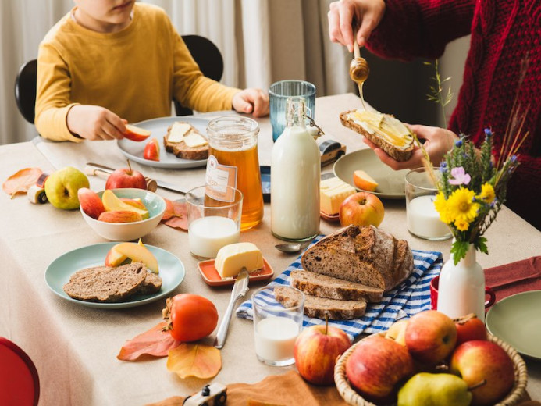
The glass milk bottle at [294, 178] has a width of 0.08 m.
Tip to tip, the glass milk bottle at [294, 178] measures about 0.25 m.
Straight-line distance, the blue and white checkered cloth at [389, 304] to the sliced dark bread at [359, 257]: 0.09 m.
In camera coordinates, the blue and white checkered cloth at [389, 304] has a depth of 1.69 m.
The glass milk bottle at [294, 178] lies at roughly 1.85 m from the camera.
